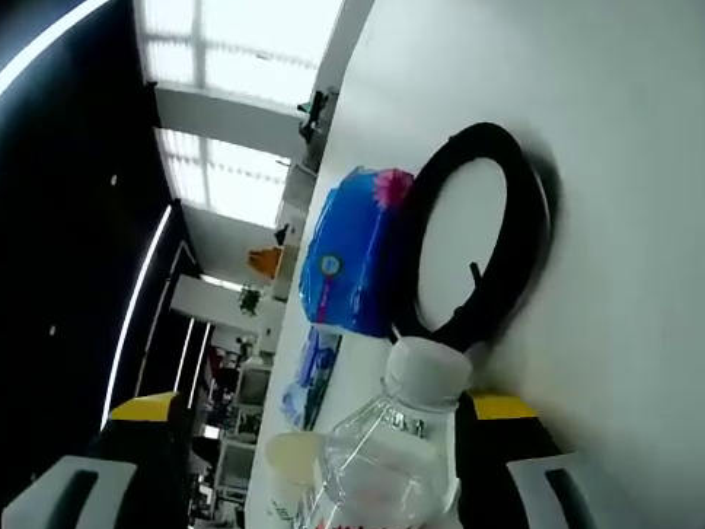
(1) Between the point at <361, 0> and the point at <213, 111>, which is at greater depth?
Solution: The point at <213, 111>.
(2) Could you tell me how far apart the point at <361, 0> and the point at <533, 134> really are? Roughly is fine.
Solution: 2.2 m.
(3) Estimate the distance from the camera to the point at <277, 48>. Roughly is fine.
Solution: 2.0 m.
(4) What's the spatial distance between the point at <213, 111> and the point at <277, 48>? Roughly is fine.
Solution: 1.0 m.
